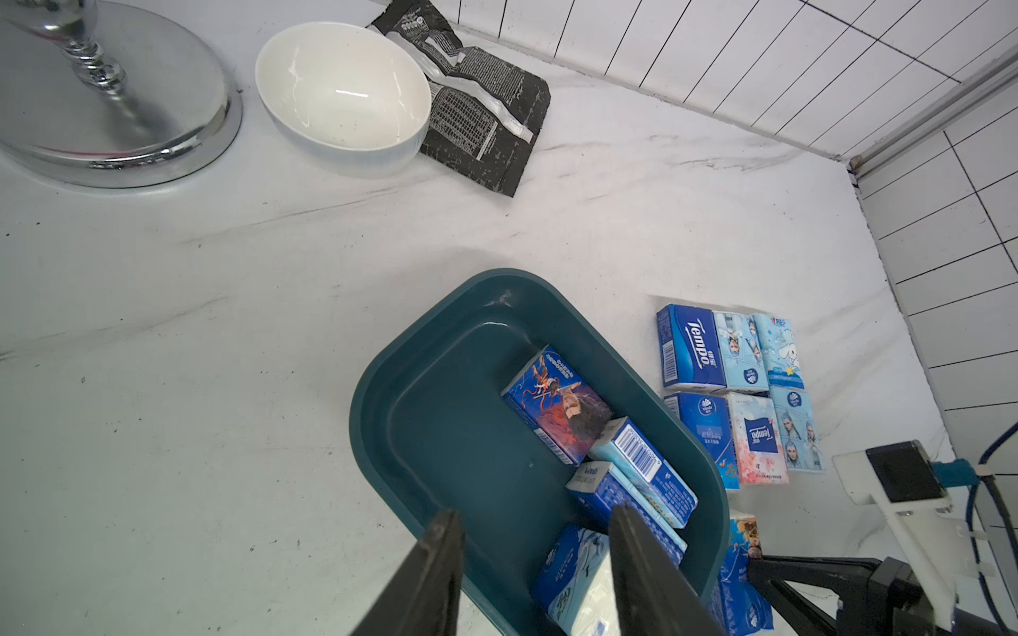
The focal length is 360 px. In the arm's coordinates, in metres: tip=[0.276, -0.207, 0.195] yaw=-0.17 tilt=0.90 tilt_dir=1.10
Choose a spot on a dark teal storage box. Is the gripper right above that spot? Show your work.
Dark teal storage box: at (447, 449)
Spot straight below the gripper: (440, 491)
Error right in the image ≈ 0.003 m
Error up in the image ≈ 0.026 m
Image right, in the arm's axes = (cos(yaw), sin(yaw)) = (cos(-0.17), sin(-0.17)) = (0.986, -0.169)
Image up, in the arm's axes = (-sin(yaw), cos(yaw)) = (0.169, 0.986)
Move = error right × image right + error up × image up = 0.003 × (0.986, -0.169) + 0.026 × (0.169, 0.986) = (0.007, 0.025) m
New position = tip + move = (0.276, -0.207) + (0.007, 0.025) = (0.283, -0.182) m
Distance to move = √(0.007² + 0.025²) = 0.026 m
Lined up (within 0.02 m)? 0.026 ≥ 0.02, so no
